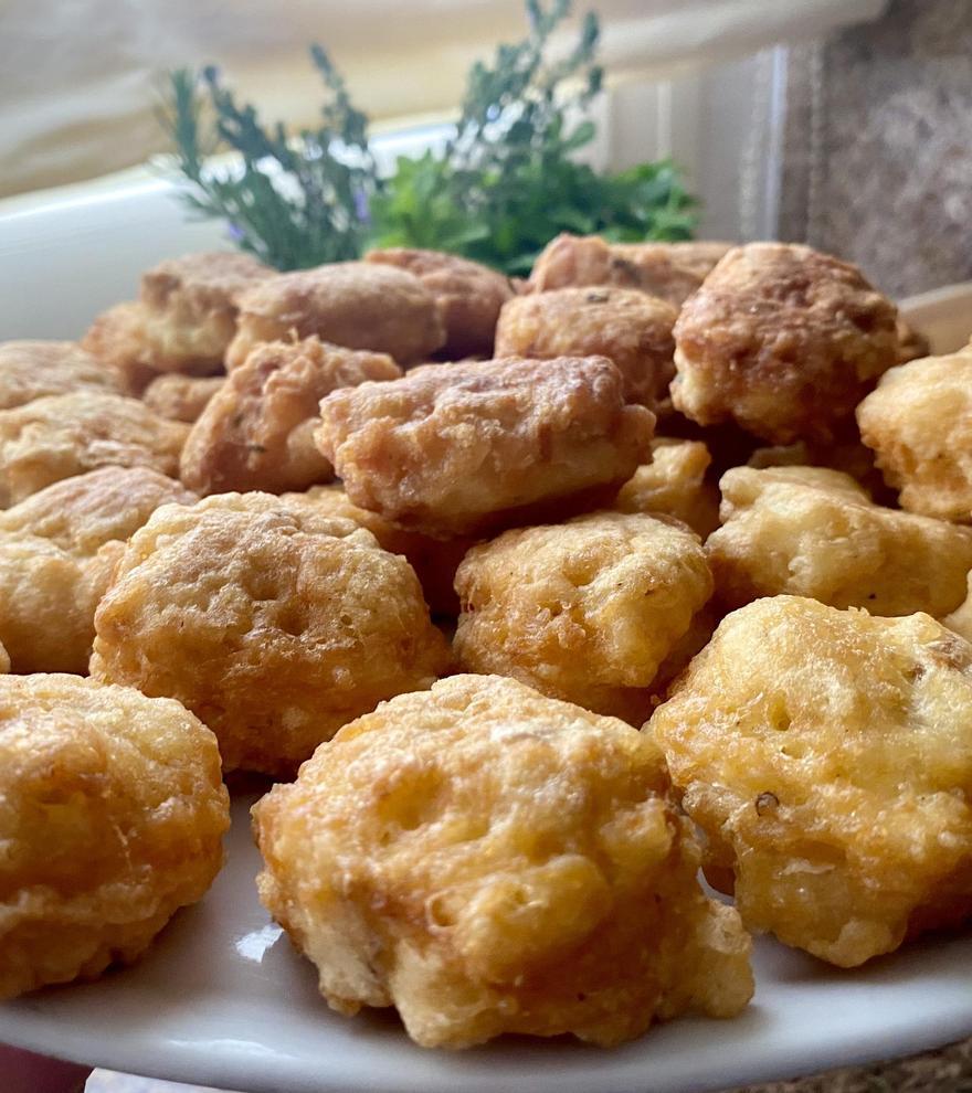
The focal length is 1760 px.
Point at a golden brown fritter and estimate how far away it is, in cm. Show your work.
Pixel: (496, 874)
Edge pixels: (257, 804), (748, 945)
Size in pixels = sqrt((748 - 257)**2 + (945 - 804)**2) = 511 px
Real size ~ 5.3 cm
Depth = focal length * real size / size in pixels = 1760 * 5.3 / 511 = 18.3 cm
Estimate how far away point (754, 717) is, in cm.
20.5
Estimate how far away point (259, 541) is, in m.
0.230
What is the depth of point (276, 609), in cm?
22.4
